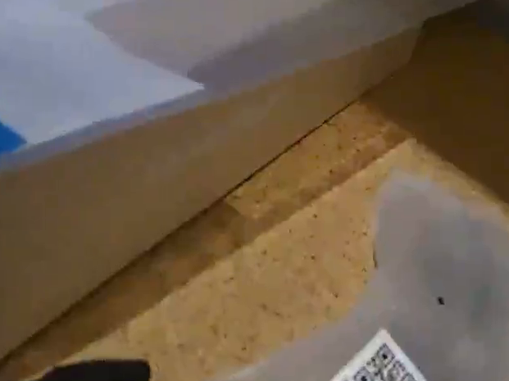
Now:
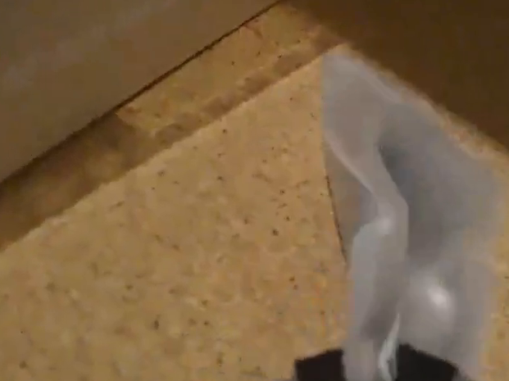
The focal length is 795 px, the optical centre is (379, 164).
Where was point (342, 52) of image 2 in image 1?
[409, 146]
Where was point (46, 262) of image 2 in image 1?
[175, 325]
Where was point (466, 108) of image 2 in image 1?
out of view
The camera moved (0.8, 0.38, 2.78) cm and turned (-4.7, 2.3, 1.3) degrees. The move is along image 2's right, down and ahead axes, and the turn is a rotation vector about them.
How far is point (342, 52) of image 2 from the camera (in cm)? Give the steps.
Same point in image 1: (409, 146)
Lens distortion: small
Without the rotation = (409, 146) rotated by (4.7, -2.3, -1.3) degrees = (376, 80)
Parallax in x = 376 - 342 = 34 px
Pixels from centre = 376 - 379 = -3 px
Depth = (focal length * move right - pixels from centre * move ahead) / parallax = (795 * 0.8 - (-3) * 2.78) / 34 = (636 - (-8.34)) / 34 = 644.34 / 34 = 19.0 cm
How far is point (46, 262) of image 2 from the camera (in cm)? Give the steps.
Same point in image 1: (175, 325)
Lens distortion: too large to triangulate
Estimated depth ~ 12.2 cm
